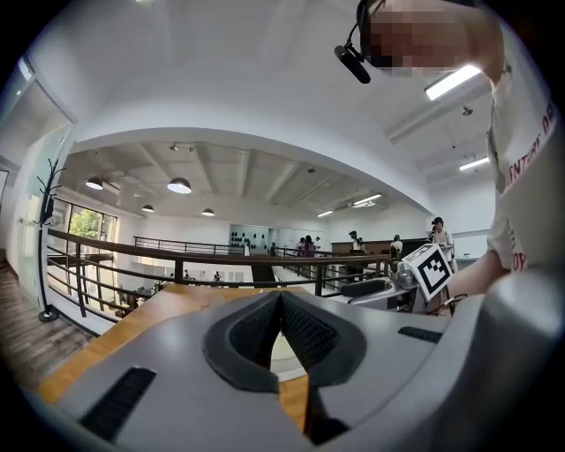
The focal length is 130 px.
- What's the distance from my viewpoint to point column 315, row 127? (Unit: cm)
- The depth is 147.4cm.
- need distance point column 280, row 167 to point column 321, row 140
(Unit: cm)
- It's about 325.4cm.
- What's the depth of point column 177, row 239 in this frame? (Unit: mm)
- I'd estimate 5616mm.
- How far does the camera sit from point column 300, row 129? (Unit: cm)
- It's roughly 137.7cm from the lens.
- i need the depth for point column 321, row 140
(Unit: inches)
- Estimated at 57.6in.
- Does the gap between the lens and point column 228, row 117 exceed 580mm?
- yep
